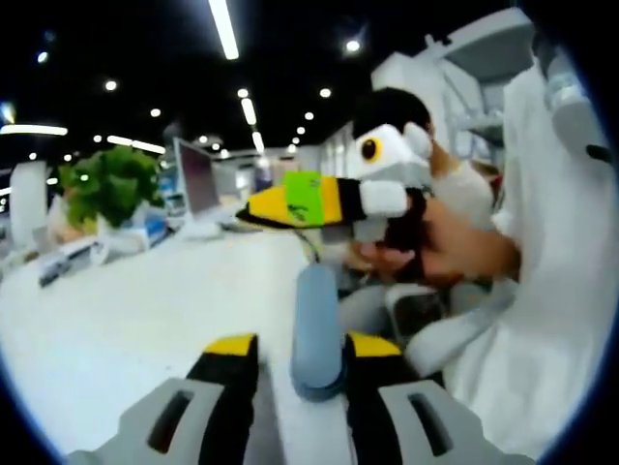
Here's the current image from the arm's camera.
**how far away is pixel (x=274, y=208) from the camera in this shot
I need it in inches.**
It's about 4.1 in away.

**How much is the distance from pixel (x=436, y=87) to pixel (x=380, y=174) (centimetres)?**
Around 220.4 cm.

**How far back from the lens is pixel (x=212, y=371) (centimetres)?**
That's 6.7 cm.

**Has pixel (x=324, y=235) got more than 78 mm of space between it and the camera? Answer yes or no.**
Yes

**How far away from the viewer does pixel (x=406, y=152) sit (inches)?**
The depth is 6.2 in.

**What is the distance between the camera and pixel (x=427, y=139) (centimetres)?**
17.2 cm, roughly.

